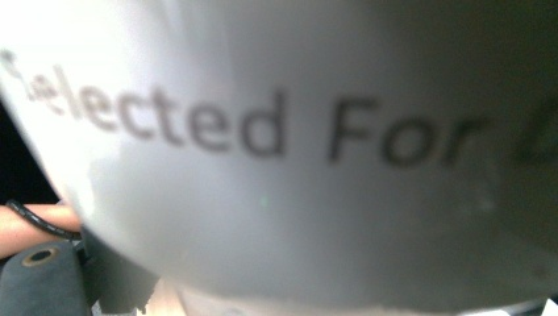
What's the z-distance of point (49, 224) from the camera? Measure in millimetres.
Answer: 400 mm
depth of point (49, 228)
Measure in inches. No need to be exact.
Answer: 16 in
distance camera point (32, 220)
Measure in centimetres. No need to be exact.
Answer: 39 cm
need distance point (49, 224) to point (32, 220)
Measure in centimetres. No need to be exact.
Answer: 2 cm
